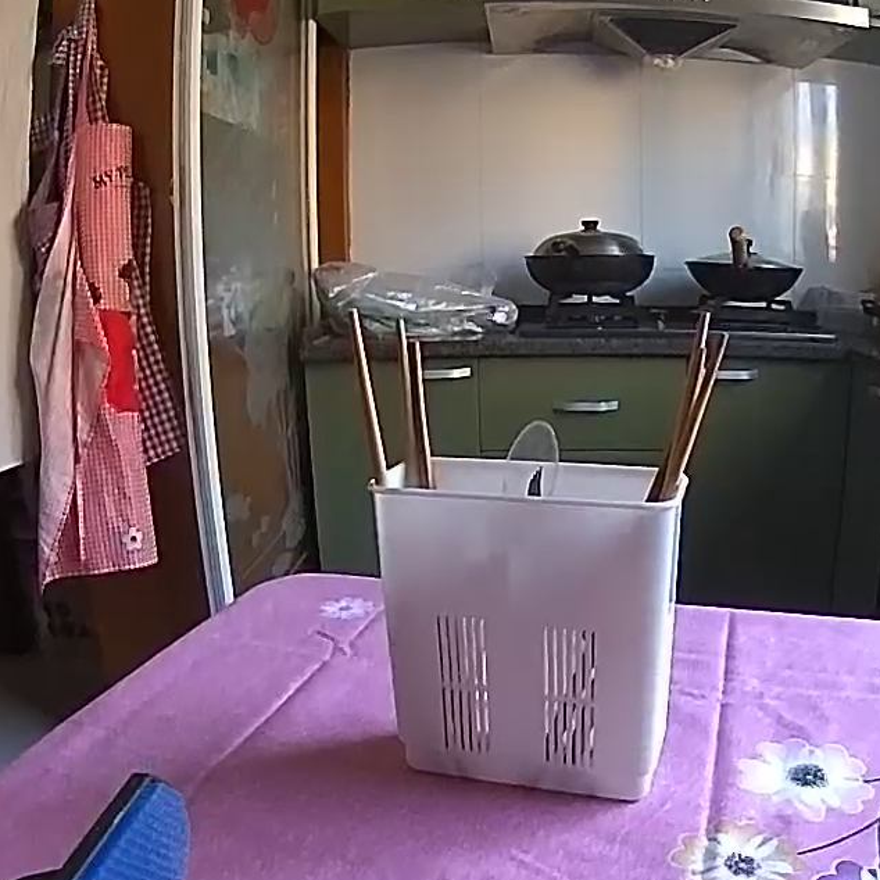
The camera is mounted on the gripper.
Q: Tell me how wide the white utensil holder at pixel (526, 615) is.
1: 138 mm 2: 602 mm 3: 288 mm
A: 1
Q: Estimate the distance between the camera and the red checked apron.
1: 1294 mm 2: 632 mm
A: 1
